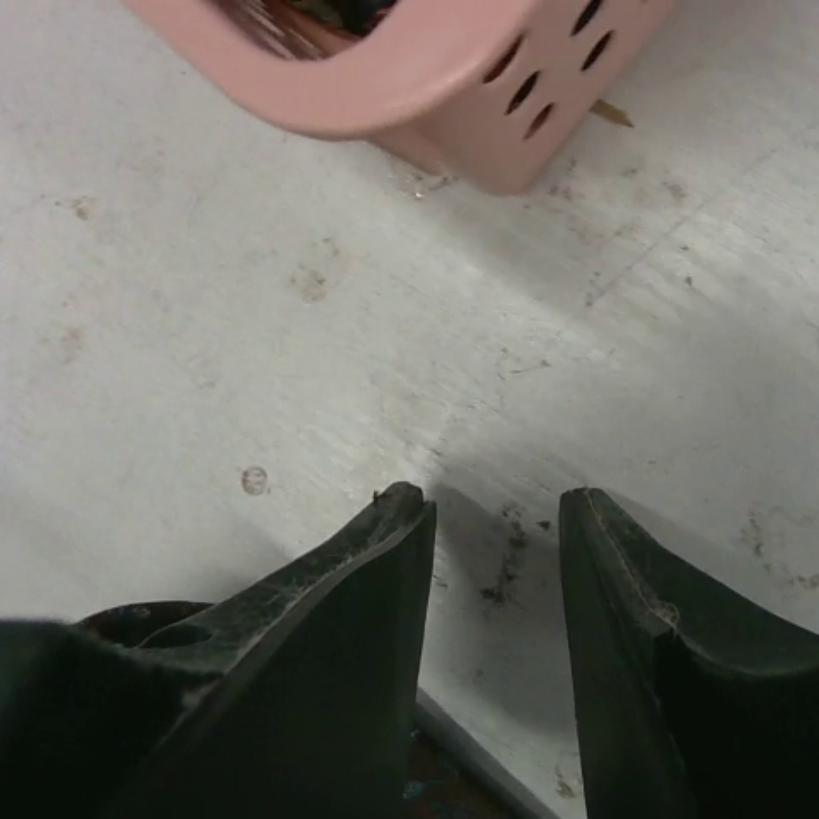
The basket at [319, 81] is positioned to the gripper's left.
